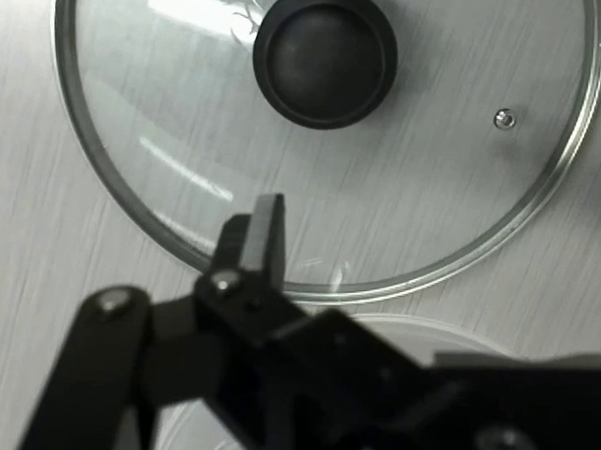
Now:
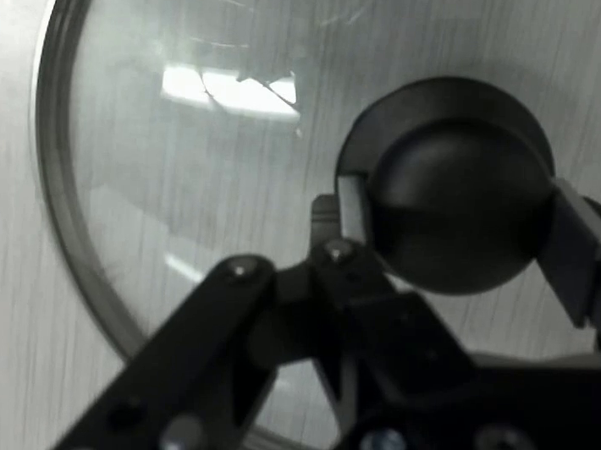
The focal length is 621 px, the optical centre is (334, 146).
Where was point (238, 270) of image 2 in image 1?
on the gripper
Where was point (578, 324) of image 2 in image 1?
on the gripper
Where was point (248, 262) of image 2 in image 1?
on the gripper
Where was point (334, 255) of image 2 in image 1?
on the gripper
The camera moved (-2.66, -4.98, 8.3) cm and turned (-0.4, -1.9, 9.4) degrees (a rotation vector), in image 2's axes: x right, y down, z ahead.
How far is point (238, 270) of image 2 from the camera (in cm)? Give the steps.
In image 1: it moves with the camera, so can't triangulate
Depth by eye ≈ 11.5 cm
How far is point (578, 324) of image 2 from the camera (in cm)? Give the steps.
In image 1: it moves with the camera, so can't triangulate
Depth by eye ≈ 14.3 cm
